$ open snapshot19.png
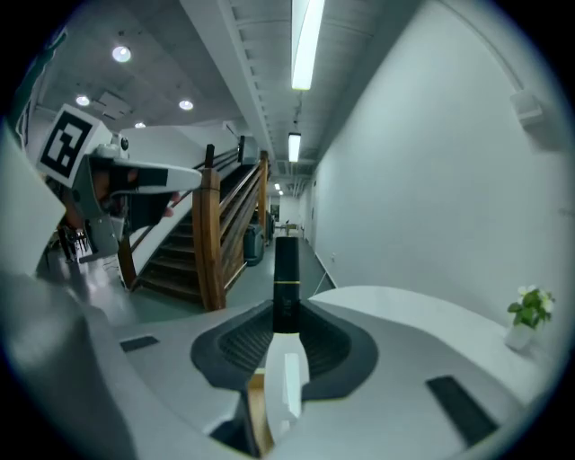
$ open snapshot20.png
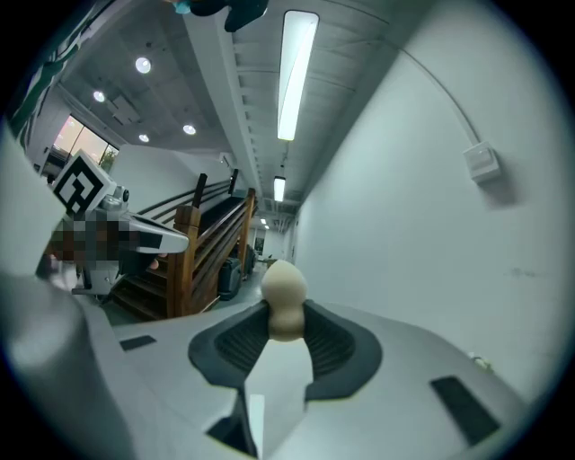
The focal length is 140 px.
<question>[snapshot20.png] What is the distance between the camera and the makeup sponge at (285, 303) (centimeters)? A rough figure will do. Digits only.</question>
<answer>10</answer>
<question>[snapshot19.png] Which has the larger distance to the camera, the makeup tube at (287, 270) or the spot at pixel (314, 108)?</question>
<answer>spot at pixel (314, 108)</answer>
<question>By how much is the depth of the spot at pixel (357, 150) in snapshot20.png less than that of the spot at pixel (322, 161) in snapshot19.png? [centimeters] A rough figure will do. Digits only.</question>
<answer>169</answer>
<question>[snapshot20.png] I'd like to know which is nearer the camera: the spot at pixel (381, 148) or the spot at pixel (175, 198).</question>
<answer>spot at pixel (381, 148)</answer>
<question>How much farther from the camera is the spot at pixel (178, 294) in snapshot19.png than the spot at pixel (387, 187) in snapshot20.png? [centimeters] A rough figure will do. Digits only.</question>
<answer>63</answer>
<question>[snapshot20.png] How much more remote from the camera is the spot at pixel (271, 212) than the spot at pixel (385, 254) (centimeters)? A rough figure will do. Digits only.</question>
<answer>407</answer>
